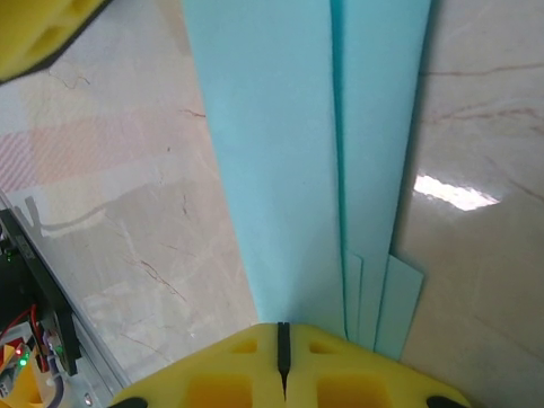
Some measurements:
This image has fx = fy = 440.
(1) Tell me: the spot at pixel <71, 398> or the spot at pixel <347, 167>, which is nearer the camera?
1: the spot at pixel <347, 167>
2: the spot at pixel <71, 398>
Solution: 1
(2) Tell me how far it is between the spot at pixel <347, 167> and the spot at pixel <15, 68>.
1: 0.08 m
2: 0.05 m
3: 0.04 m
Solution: 1
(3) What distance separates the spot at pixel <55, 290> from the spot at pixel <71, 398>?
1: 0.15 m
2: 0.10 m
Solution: 1
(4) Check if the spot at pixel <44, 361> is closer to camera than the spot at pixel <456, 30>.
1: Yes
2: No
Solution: 2
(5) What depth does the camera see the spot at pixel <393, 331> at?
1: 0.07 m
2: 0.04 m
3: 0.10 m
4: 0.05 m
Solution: 1
